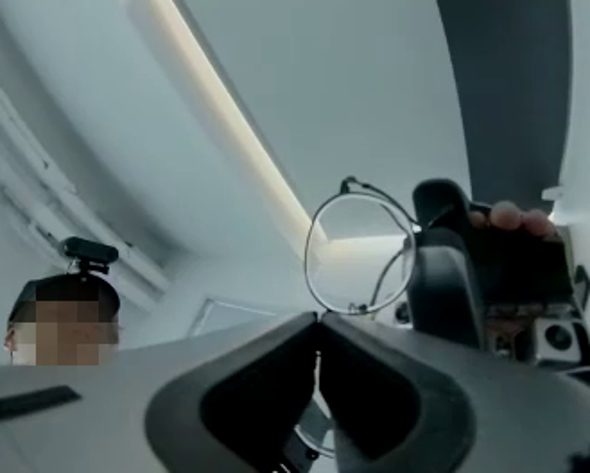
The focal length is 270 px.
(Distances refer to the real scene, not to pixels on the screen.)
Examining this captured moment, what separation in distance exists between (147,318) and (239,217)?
1.156 m

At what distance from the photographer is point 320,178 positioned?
1001 millimetres

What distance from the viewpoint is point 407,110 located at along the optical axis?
65.5 centimetres

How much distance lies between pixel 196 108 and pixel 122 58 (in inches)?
12.77

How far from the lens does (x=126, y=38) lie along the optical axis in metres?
0.638

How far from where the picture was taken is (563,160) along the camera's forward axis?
0.469 metres

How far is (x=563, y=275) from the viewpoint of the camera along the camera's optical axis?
0.416ft

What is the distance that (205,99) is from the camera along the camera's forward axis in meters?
0.812

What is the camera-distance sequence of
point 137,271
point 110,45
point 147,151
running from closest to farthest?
1. point 110,45
2. point 147,151
3. point 137,271

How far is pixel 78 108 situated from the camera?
1.069 metres

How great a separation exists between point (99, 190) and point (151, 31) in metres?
1.268

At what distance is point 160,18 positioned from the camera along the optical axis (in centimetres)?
63.4

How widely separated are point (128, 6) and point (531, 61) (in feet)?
3.460

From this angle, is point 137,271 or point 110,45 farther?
point 137,271

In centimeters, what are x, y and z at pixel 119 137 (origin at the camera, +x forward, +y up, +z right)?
(109.0, 42.1, -82.4)

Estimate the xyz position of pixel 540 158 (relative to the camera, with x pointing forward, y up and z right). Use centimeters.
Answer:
(49.5, 16.4, 60.6)

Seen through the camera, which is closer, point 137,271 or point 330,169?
point 330,169
